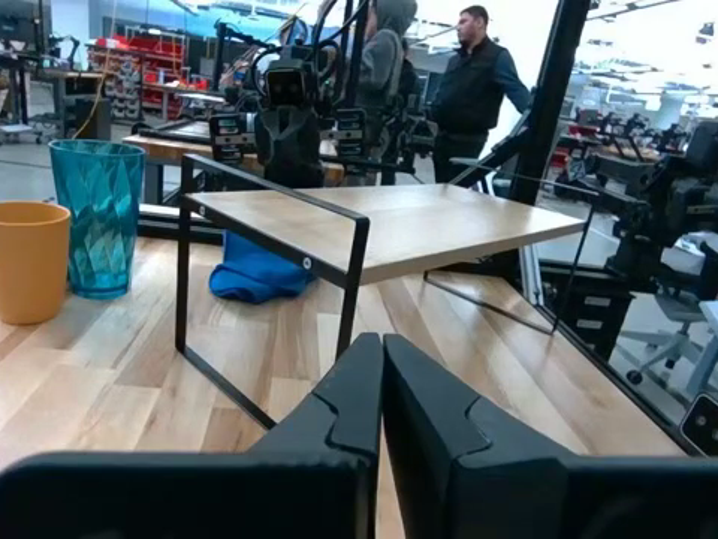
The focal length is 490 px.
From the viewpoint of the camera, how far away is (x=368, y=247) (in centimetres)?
33.8

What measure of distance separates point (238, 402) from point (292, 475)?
381mm

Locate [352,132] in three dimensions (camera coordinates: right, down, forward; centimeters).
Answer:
(-0.9, -16.9, 59.9)

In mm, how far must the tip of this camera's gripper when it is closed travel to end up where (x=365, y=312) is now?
490

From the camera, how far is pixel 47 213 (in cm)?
46.2

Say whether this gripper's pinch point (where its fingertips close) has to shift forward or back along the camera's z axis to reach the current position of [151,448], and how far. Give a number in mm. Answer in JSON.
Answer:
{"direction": "forward", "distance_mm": 216}

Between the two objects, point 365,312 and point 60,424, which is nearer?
point 60,424

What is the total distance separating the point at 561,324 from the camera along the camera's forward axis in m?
0.646

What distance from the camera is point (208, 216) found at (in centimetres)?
38.1

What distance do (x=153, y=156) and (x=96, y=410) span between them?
148.3 centimetres

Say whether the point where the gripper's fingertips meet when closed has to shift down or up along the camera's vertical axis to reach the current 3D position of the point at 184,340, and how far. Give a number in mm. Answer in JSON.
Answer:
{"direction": "down", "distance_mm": 47}

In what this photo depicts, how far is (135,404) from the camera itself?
0.366 meters

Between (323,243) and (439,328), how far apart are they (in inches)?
11.84

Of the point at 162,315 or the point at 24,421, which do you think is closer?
the point at 24,421

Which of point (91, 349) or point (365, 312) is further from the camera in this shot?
point (365, 312)

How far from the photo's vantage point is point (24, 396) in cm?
35.3

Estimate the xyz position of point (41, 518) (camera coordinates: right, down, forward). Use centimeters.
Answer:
(-2.3, 1.8, 3.4)

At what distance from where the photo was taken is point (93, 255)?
0.498m

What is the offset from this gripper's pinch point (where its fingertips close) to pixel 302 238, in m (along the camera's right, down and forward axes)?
(-0.045, -0.041, 0.222)

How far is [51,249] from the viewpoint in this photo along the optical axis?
0.427m

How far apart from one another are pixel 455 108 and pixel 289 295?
2544 mm

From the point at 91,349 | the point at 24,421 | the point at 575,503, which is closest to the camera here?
the point at 575,503

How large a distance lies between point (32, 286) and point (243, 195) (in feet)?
0.697

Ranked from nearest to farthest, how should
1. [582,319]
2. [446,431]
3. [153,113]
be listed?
[446,431], [582,319], [153,113]

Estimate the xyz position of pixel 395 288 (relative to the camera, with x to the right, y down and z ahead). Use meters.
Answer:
(0.051, 0.027, 0.693)

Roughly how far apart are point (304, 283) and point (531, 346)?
290 mm

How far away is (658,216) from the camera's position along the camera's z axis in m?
0.807
